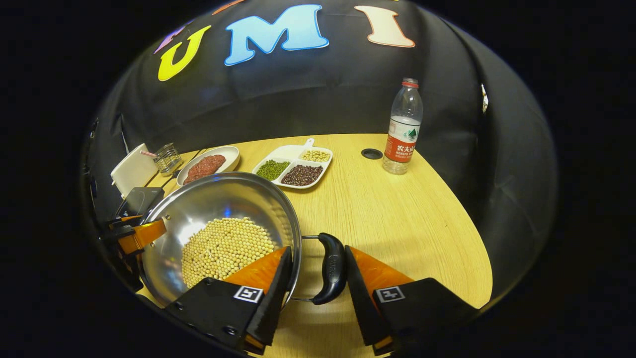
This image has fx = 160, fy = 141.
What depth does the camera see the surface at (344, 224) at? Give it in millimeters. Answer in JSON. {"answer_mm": 231}
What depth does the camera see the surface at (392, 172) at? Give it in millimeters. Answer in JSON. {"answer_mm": 319}
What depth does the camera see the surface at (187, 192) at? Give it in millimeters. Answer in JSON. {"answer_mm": 206}
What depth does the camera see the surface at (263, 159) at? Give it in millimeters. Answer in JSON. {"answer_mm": 375}
